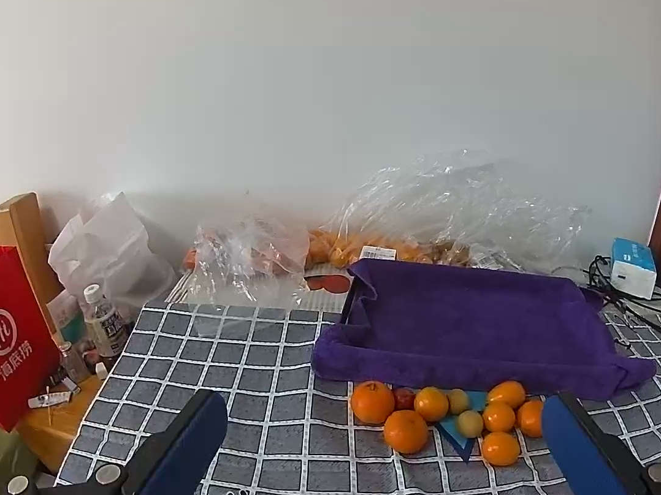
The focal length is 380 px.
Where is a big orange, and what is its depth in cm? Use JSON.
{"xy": [406, 430], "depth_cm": 31.4}
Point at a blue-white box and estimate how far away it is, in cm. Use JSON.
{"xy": [634, 270], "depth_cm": 57.0}
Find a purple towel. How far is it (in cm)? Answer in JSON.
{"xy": [420, 325], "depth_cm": 48.3}
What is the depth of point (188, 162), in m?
0.612
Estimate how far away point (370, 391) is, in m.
0.346
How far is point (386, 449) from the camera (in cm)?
32.3
